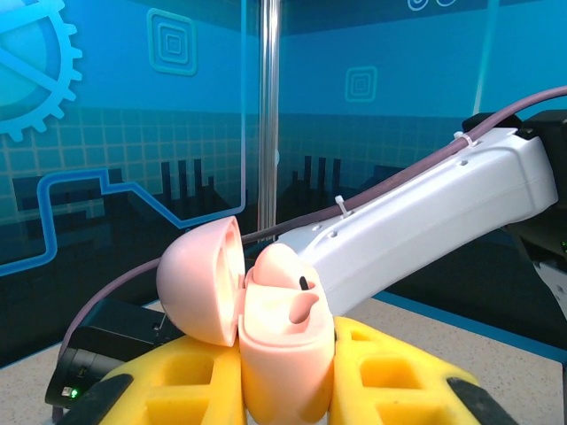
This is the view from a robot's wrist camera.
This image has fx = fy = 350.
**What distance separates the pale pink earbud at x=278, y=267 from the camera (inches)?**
The depth is 3.4 inches.

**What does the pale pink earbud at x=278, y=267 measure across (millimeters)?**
I'd put it at 13 millimeters.

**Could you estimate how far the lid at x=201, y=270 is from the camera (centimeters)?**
6.4 centimeters from the camera.

